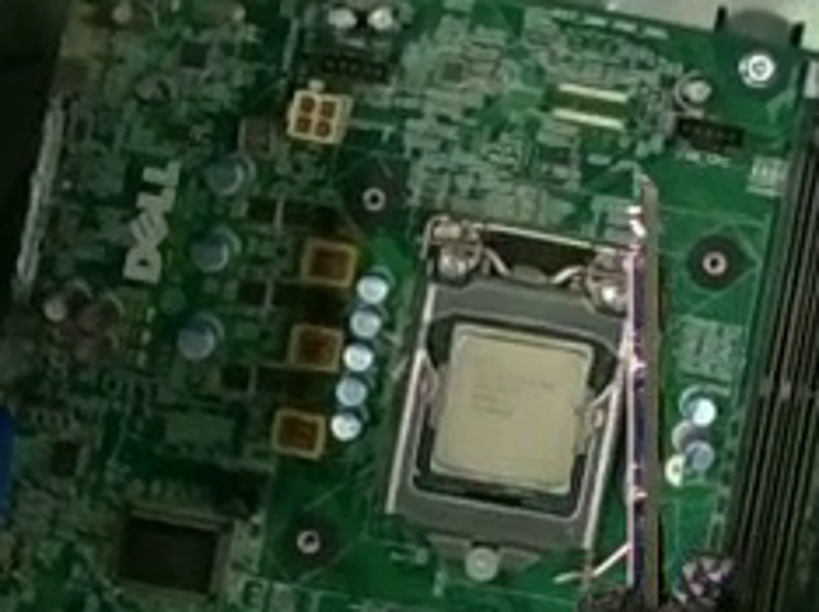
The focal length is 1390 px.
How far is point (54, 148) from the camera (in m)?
0.299
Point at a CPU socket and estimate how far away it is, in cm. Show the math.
Location: (512, 403)
Opposite edges: (491, 544), (535, 236)
Apparent size = √((535 - 491)² + (544 - 236)²) = 311 px
Physical size ≈ 6.6 cm
Depth = focal length · physical size / apparent size = 1390 · 6.6 / 311 = 29.5 cm
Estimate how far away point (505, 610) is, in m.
0.298
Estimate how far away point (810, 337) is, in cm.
29.7
